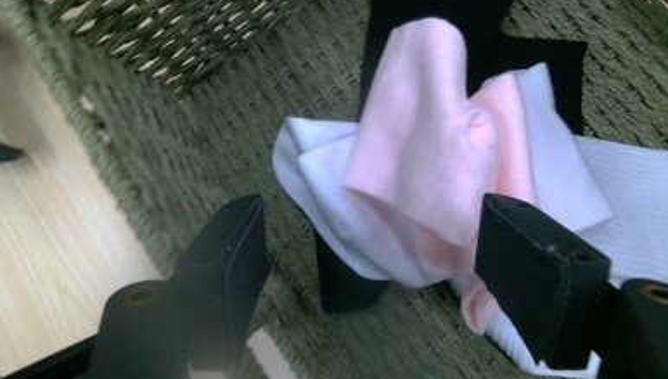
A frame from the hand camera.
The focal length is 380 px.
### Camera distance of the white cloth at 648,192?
around 19.0 cm

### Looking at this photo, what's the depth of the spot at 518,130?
around 14.3 cm

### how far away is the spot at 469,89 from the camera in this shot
around 20.8 cm

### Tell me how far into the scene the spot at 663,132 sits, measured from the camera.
around 20.1 cm

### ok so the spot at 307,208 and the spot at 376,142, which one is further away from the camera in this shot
the spot at 307,208

